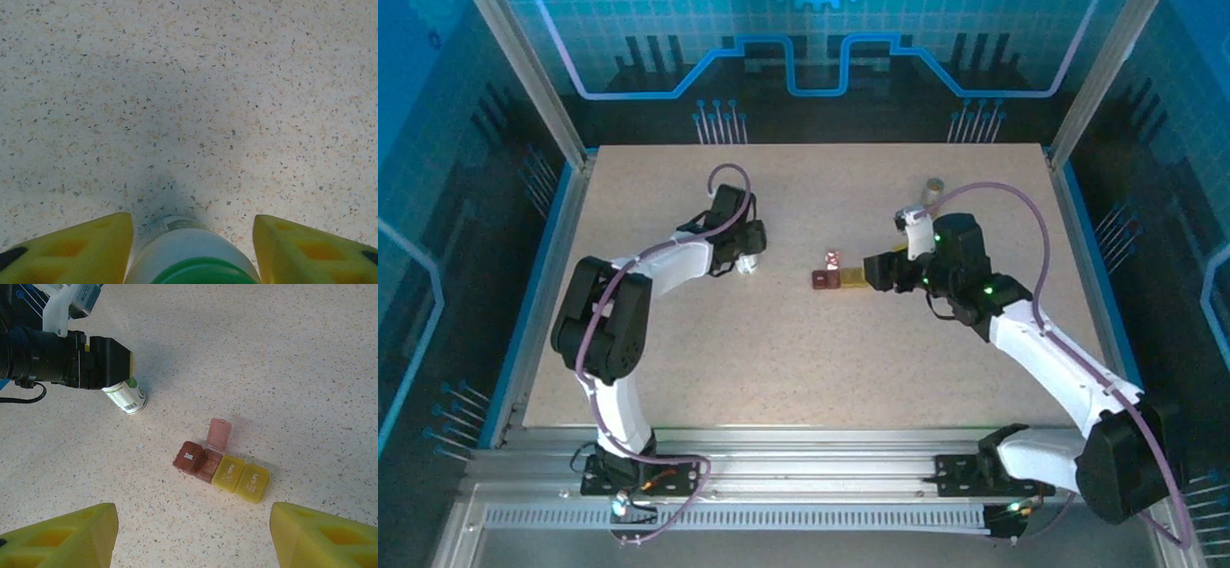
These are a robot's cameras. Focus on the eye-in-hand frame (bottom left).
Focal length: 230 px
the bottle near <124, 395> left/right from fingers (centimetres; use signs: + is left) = 10.0
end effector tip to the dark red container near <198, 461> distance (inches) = 7.9
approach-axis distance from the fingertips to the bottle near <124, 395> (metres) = 0.264
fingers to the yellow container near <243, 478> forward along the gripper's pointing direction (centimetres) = 14.3
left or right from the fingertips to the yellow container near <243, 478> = right
